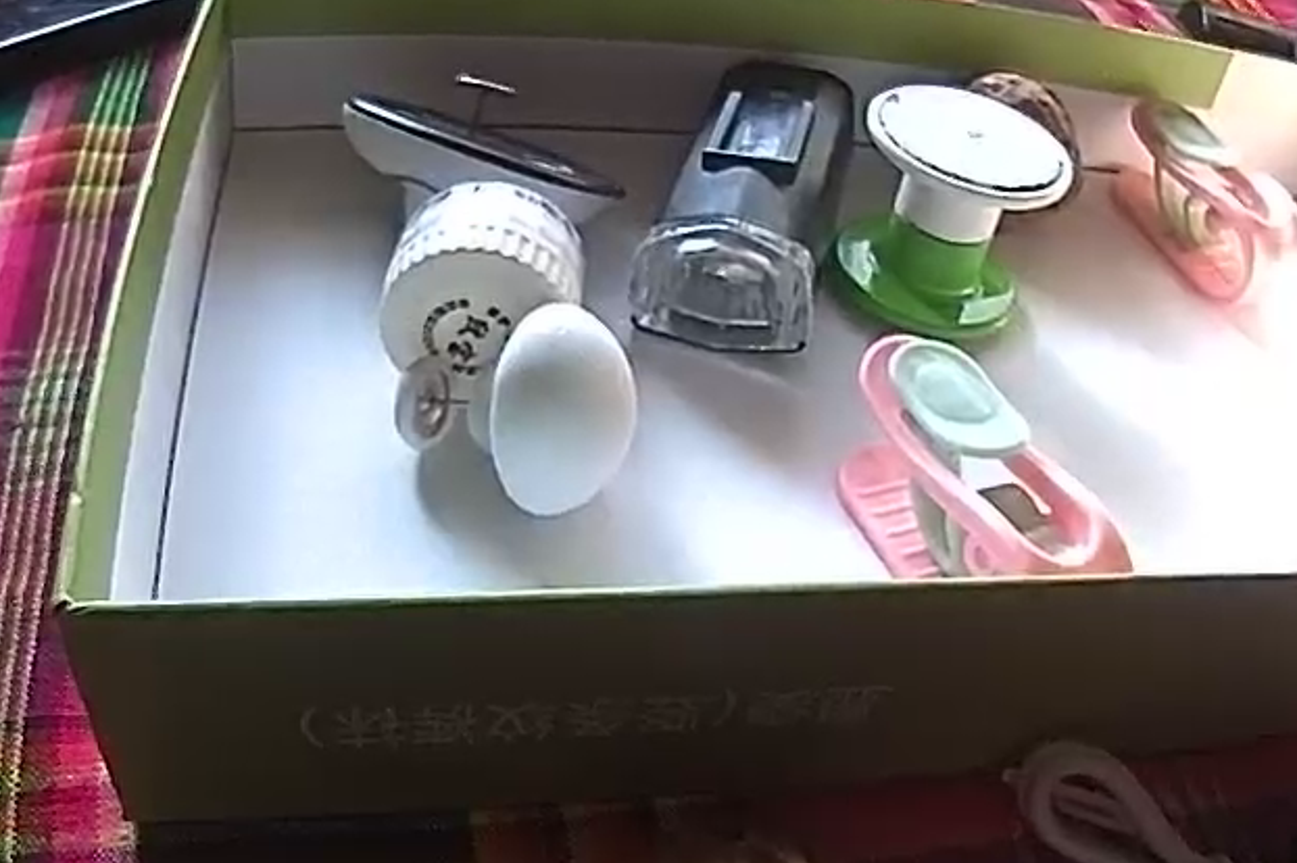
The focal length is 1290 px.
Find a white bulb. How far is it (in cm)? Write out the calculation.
Position in the image: (557, 417)
Endpoints: (560, 303), (560, 513)
Apparent size = 513 − 303 = 210 px
True size ≈ 2.6 cm
Distance from the camera = focal length × true size / apparent size = 1290 × 2.6 / 210 = 16.0 cm
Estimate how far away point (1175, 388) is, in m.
0.215
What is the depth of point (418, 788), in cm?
13.0
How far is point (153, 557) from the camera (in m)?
0.142
